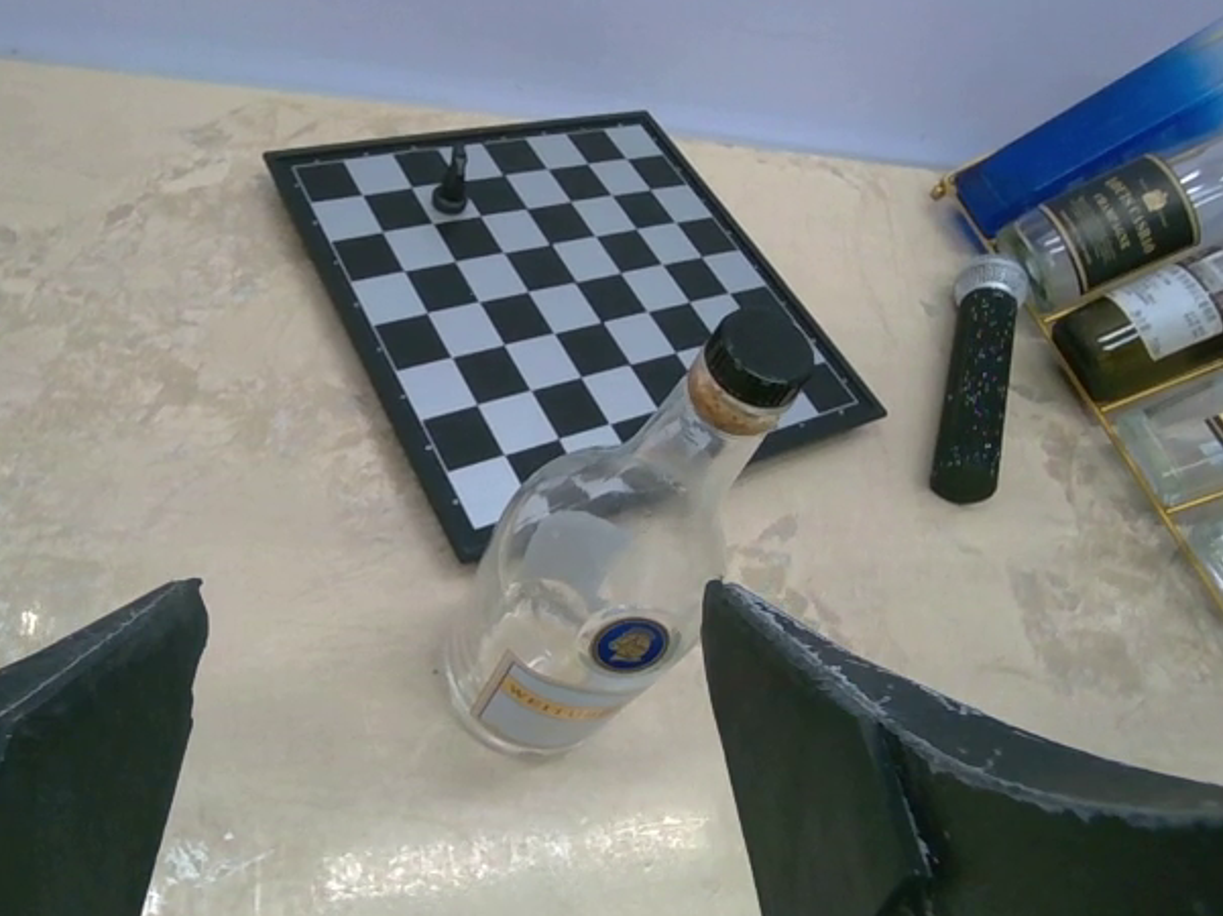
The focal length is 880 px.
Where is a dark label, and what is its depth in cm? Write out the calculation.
Pixel: (1124, 220)
Edge pixels: (1103, 177), (1143, 266)
Apparent span = √((1143 − 1103)² + (266 − 177)²) = 98 px
Physical span ≈ 7.2 cm
Distance = focal length × physical span ÷ apparent span = 880 × 7.2 ÷ 98 = 64.7 cm
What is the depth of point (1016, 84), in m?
0.757
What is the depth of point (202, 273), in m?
0.532
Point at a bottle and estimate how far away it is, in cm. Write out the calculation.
Pixel: (603, 558)
Edge pixels: (524, 483), (723, 566)
Apparent span = √((723 − 524)² + (566 − 483)²) = 216 px
Physical span ≈ 7.7 cm
Distance = focal length × physical span ÷ apparent span = 880 × 7.7 ÷ 216 = 31.4 cm
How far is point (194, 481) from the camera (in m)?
0.455
